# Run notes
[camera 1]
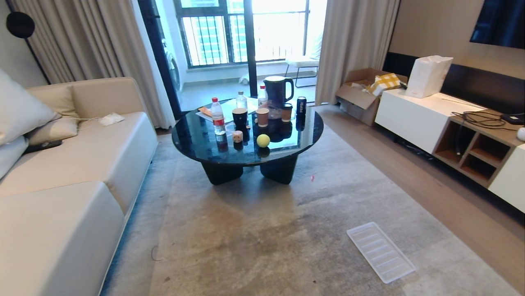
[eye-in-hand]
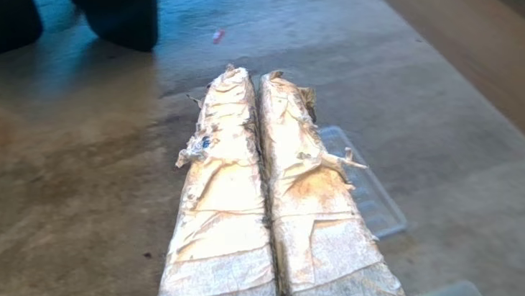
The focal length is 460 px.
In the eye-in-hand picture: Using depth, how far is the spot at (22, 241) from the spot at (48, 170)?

About 17.4 centimetres

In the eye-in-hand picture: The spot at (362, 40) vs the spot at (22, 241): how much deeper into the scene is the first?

About 43.9 centimetres

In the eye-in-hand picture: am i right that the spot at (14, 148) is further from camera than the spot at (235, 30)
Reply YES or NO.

NO

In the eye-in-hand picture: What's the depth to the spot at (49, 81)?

About 117.4 centimetres

